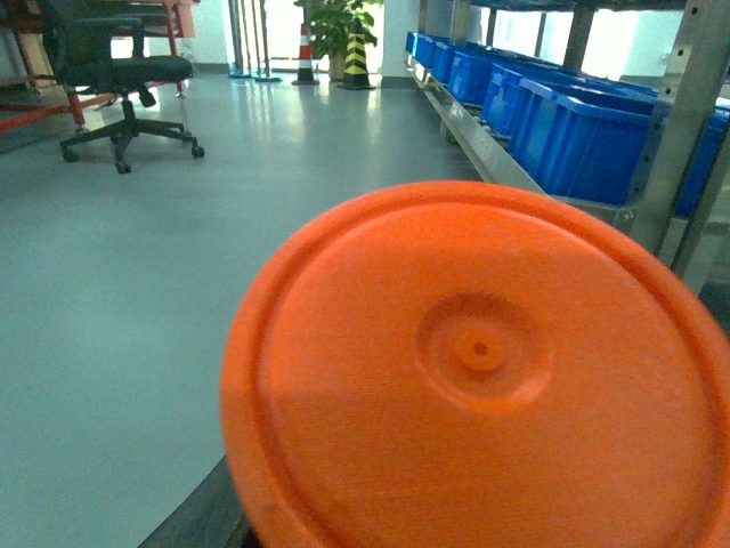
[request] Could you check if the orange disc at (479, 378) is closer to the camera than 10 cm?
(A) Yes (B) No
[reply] A
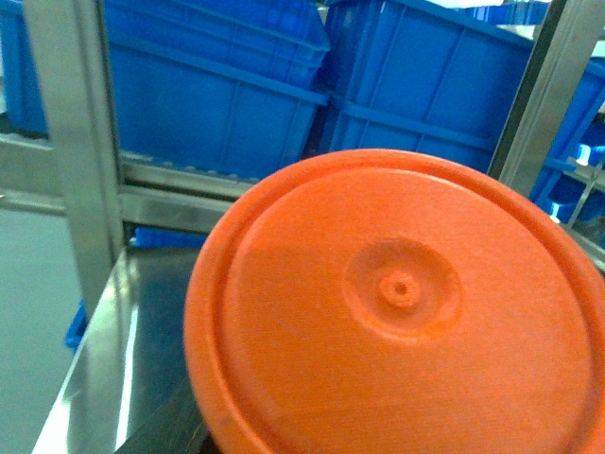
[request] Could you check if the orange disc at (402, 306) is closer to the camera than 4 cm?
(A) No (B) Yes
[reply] A
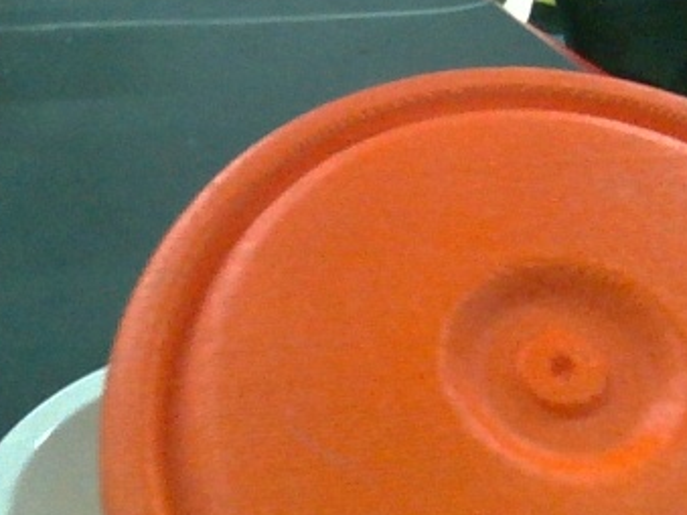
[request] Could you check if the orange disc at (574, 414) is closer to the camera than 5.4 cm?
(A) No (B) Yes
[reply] A
